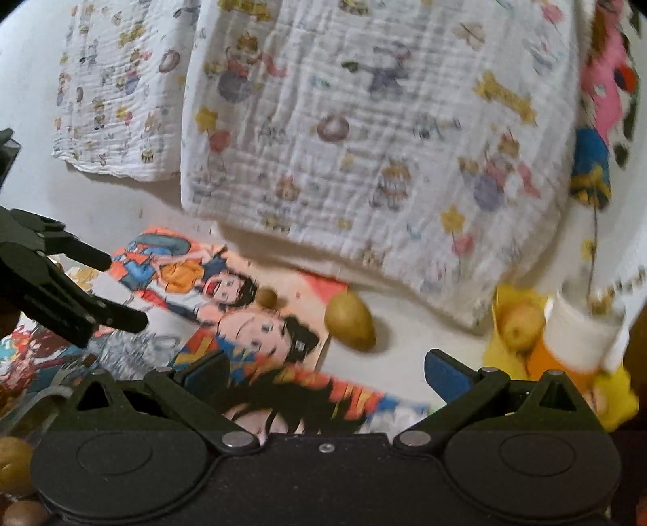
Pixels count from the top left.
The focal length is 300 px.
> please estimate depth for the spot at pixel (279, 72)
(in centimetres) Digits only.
28.2
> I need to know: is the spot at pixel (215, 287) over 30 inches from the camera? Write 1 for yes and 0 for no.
0
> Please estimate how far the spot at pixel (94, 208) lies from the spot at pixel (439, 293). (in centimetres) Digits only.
71.3
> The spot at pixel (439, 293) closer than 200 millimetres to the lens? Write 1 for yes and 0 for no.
0
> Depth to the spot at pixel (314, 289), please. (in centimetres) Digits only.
42.0
